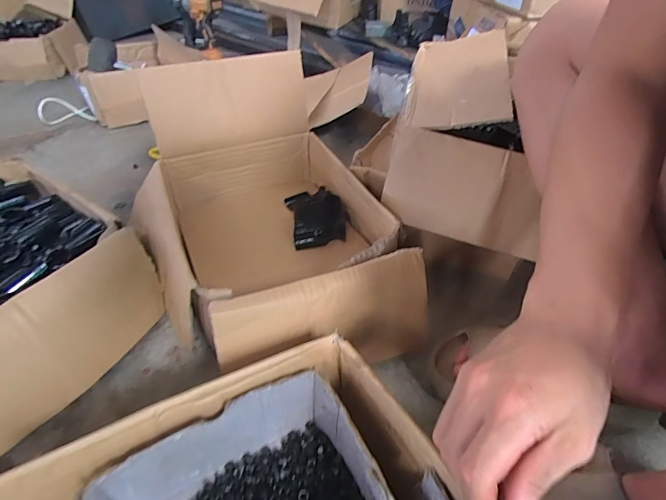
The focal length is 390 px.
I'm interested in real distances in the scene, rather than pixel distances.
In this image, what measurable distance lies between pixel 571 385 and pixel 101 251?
49.5cm

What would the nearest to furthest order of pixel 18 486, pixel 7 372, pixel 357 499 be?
1. pixel 18 486
2. pixel 357 499
3. pixel 7 372

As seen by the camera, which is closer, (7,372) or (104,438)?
(104,438)

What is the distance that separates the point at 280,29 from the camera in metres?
1.357

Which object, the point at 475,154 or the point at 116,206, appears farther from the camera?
the point at 116,206

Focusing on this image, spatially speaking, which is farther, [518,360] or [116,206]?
[116,206]

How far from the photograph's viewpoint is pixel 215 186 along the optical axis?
0.710 metres

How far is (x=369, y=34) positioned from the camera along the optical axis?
112.1 centimetres

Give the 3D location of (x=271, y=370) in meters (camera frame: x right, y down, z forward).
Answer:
(-0.057, 0.111, 0.360)

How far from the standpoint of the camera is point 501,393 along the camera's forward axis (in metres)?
0.218

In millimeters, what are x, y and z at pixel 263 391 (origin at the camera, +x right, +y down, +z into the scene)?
(-63, 129, 356)

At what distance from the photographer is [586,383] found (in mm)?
222

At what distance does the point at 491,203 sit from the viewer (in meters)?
0.544

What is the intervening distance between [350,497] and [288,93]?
610 mm

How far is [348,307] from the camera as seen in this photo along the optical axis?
0.453m

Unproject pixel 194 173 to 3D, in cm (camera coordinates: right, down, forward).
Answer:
(-24.1, -13.3, 68.2)

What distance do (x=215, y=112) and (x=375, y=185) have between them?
0.955 feet

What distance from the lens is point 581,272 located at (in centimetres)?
27.0

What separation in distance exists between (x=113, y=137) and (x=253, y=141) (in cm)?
56.7

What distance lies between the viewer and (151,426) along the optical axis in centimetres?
32.5

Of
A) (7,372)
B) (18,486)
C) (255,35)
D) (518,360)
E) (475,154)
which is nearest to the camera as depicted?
(518,360)

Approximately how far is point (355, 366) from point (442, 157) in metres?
0.332

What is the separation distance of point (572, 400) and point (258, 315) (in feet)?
0.953
